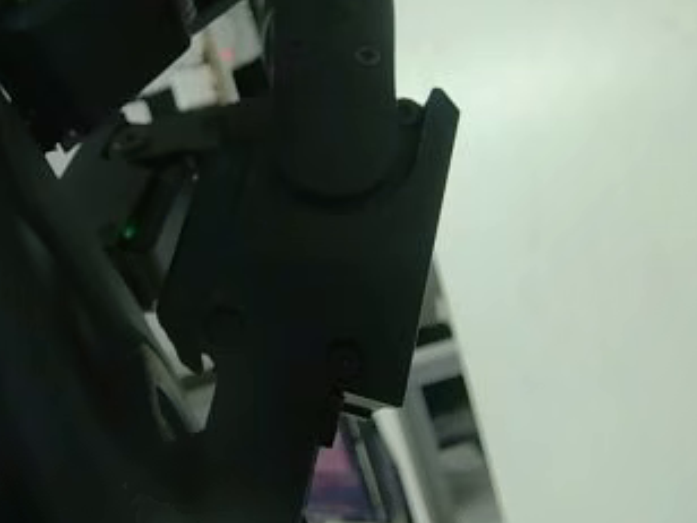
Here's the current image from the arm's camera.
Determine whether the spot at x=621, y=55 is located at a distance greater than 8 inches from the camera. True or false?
True.
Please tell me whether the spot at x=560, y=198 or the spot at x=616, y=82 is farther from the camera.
spot at x=560, y=198
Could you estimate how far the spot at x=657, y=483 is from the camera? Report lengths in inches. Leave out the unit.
17.3
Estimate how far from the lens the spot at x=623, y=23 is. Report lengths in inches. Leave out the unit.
13.0
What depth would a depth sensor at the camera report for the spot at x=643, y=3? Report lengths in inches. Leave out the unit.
12.4
